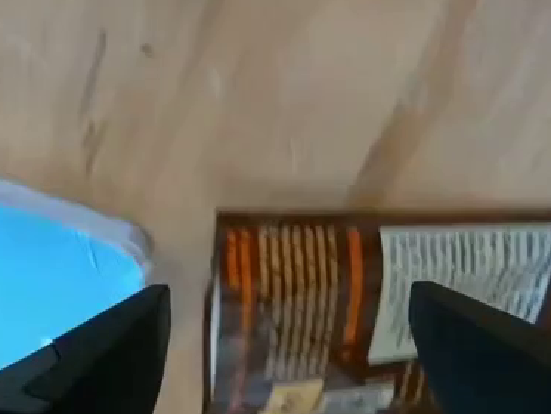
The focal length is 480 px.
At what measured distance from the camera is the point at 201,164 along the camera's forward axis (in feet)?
0.400

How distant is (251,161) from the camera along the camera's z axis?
124mm

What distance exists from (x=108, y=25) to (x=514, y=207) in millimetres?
118

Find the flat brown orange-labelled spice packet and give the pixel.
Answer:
[402,317]

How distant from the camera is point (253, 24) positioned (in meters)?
0.110

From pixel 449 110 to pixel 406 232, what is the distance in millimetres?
35

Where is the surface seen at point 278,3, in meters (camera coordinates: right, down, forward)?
(0.000, -0.046, 0.109)

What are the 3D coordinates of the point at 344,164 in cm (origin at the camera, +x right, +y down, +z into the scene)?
(1.8, -1.1, 12.8)

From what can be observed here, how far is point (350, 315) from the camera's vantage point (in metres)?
0.136

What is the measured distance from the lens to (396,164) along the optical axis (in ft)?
0.426

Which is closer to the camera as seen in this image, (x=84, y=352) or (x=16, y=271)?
(x=84, y=352)

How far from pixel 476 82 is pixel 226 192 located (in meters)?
0.069

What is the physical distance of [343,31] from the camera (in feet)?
0.374

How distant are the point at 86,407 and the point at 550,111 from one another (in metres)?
0.129

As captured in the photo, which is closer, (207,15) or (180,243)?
(207,15)

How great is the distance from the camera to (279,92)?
0.386 feet

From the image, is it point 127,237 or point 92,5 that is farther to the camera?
point 127,237

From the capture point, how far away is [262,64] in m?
0.114
